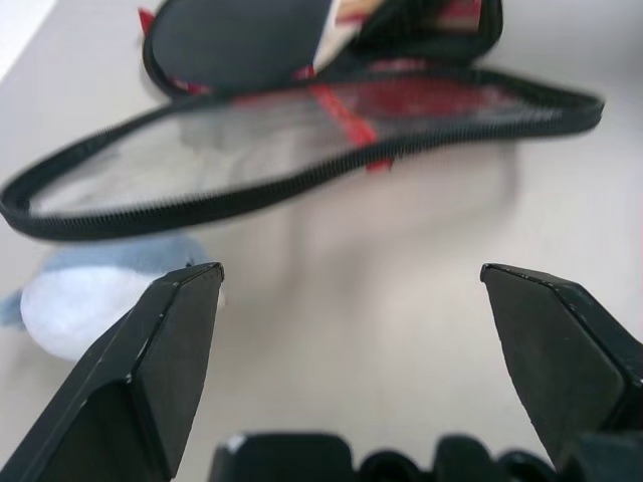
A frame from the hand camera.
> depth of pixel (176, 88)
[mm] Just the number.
293
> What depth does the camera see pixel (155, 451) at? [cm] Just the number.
6.4
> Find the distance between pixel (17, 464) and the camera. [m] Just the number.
0.052
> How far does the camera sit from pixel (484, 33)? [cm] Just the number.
26.0
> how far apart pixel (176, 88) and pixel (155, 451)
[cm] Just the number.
28.5
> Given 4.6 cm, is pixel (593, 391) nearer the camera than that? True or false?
False.
